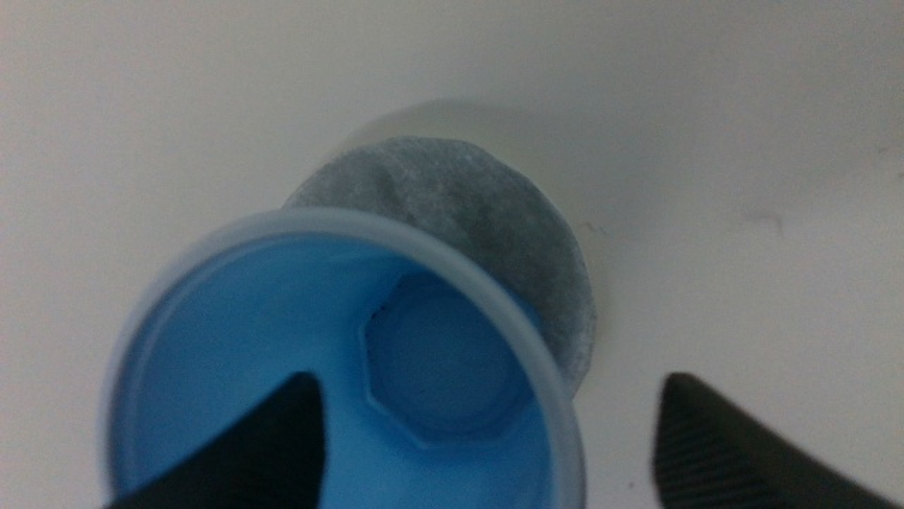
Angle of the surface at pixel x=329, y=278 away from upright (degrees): 54
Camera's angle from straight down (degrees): 12
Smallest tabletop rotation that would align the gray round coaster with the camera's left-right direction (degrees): 32
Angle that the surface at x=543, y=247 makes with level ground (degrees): 3
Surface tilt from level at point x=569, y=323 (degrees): 20
